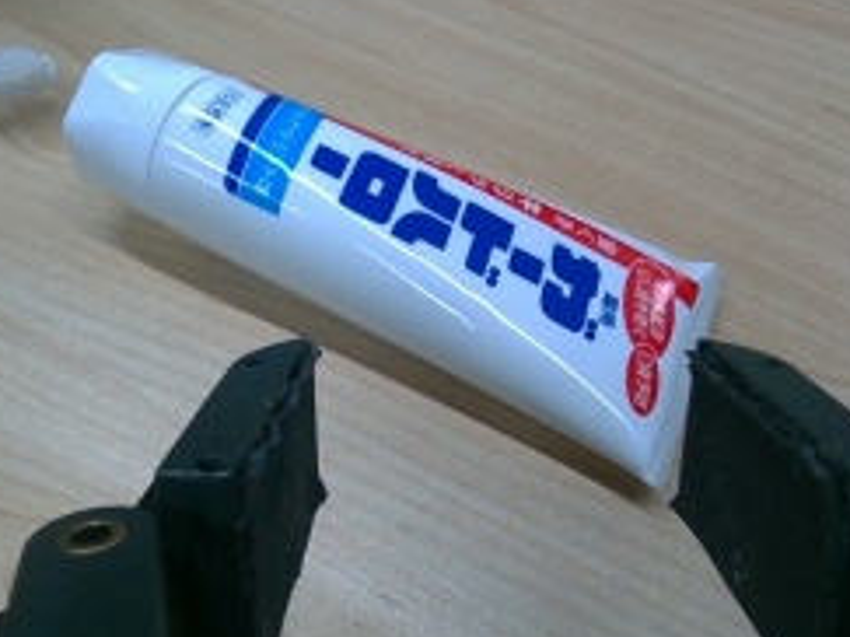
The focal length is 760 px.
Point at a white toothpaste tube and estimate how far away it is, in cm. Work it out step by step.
Pixel: (547, 306)
Opposite edges: (353, 321), (436, 163)
Span in pixels = sqrt((436 - 353)^2 + (321 - 163)^2) = 178 px
Real span ≈ 4.0 cm
Depth = focal length * real span / span in pixels = 760 * 4.0 / 178 = 17.1 cm
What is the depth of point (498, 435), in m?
0.168
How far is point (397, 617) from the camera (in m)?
0.146
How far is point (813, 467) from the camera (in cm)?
7.4
